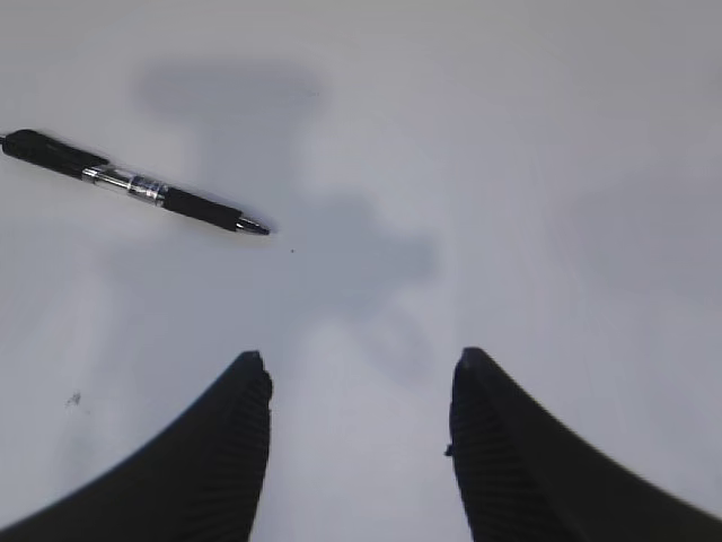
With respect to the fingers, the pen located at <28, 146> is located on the left.
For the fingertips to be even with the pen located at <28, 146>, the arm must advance 0.182 m.
